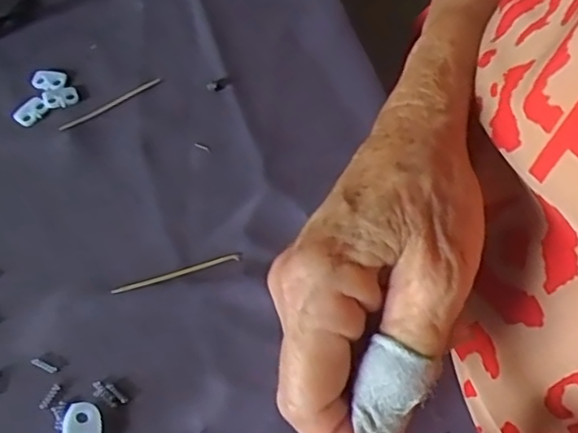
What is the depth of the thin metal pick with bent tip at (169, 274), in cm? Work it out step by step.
Opposite edges: (110, 291), (241, 255)
Actual size ≈ 6.5 cm
Apparent size = √((241 − 110)² + (291 − 255)²) = 136 px
Focal length ≈ 610 px
Distance from the camera = focal length × actual size ÷ apparent size = 610 × 6.5 ÷ 136 = 29.2 cm
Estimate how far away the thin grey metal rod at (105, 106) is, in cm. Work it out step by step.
Opposite edges: (60, 131), (161, 78)
Actual size ≈ 6.3 cm
Apparent size = √((161 − 60)² + (131 − 78)²) = 114 px
Distance from the camera = focal length × actual size ÷ apparent size = 610 × 6.3 ÷ 114 = 33.7 cm
